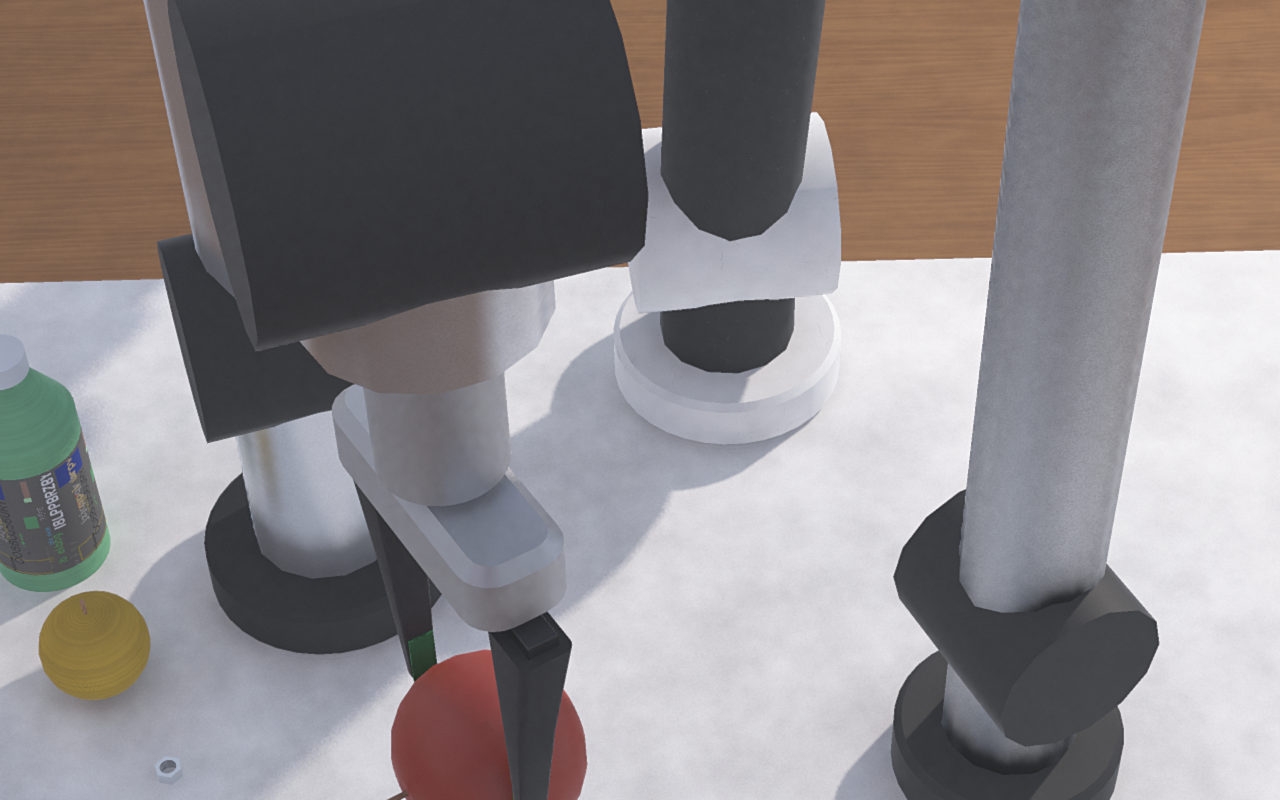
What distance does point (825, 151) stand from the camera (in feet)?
4.537

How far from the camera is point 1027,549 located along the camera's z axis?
1.129 meters

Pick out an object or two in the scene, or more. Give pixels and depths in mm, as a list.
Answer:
- nut (168, 764): 1308 mm

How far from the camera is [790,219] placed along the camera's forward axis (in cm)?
137.6

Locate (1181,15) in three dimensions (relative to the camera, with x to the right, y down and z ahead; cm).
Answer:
(20.5, -14.5, 92.0)

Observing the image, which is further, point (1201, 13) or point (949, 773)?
point (949, 773)

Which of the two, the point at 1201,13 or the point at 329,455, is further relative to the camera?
the point at 329,455

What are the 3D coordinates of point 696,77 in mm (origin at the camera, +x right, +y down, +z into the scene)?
(29, -166, 1253)

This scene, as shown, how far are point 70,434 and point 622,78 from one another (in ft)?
2.417

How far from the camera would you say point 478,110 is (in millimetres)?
671

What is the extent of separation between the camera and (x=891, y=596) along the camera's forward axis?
54.43 inches

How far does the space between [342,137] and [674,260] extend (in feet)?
2.369

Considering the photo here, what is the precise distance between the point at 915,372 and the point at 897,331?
0.124 feet

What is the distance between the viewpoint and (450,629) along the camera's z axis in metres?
1.373

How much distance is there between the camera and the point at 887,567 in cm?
139.8

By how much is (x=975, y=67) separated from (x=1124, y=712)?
1.526 meters

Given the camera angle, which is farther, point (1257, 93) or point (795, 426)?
point (1257, 93)

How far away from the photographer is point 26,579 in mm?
1393
